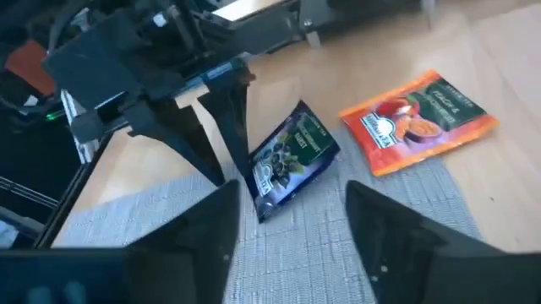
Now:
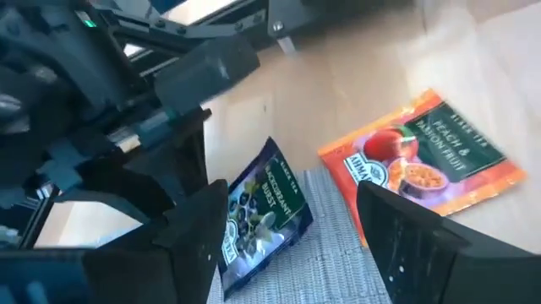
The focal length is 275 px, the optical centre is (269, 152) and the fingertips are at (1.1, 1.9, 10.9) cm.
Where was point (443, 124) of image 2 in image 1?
[440, 92]
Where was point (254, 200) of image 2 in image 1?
[288, 146]
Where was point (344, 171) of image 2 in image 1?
[360, 125]
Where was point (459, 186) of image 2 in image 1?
[450, 133]
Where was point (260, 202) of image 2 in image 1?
[293, 146]
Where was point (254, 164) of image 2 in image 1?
[286, 122]
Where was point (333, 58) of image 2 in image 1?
[351, 50]
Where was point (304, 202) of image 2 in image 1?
[332, 140]
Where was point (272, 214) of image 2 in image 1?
[302, 155]
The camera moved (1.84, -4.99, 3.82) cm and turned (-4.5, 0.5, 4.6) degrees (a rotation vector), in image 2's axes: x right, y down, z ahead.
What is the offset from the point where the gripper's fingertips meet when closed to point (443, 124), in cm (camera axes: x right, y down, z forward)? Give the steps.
Match in image 1: (440, 92)
Lens distortion: small
Corrected for the turn = (440, 92) rotated by (4.5, -0.5, -4.6) degrees = (434, 56)
Shift in y = 56 - 124 = -68 px
Pixels from centre = 56 - 152 = -96 px
Depth = (focal length * move down - pixels from centre * move ahead) / shift = (275 * (-4.99) - (-96) * 3.82) / (-68) = (-1372.25 - (-366.72)) / (-68) = -1005.53 / (-68) = 14.8 cm
Right of the camera = (x - centre x) * depth / focal length = (443 - 269) * 14.8 / 275 = 9.4 cm
Down from the camera = (y - centre y) * depth / focal length = (124 - 152) * 14.8 / 275 = -1.5 cm
Offset = (right, down, depth) - fingertips = (9.4, -1.5, 14.8) - (1.1, 1.9, 10.9) = (8.3, -3.4, 3.9) cm
Between the fingers? no
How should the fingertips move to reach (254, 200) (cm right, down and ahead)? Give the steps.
Match in image 1: (288, 146)
Lens distortion: small
Corrected for the turn = (288, 146) rotated by (4.5, -0.5, -4.6) degrees = (284, 123)
Shift in y = 123 - 200 = -77 px
Pixels from centre = 123 - 152 = -29 px
Depth = (focal length * move down - pixels from centre * move ahead) / shift = (275 * (-4.99) - (-29) * 3.82) / (-77) = (-1372.25 - (-110.78)) / (-77) = -1261.47 / (-77) = 16.4 cm
Right of the camera = (x - centre x) * depth / focal length = (254 - 269) * 16.4 / 275 = -0.9 cm
Down from the camera = (y - centre y) * depth / focal length = (200 - 152) * 16.4 / 275 = 2.9 cm
Offset = (right, down, depth) - fingertips = (-0.9, 2.9, 16.4) - (1.1, 1.9, 10.9) = (-2.0, 1.0, 5.5) cm
Between the fingers? no
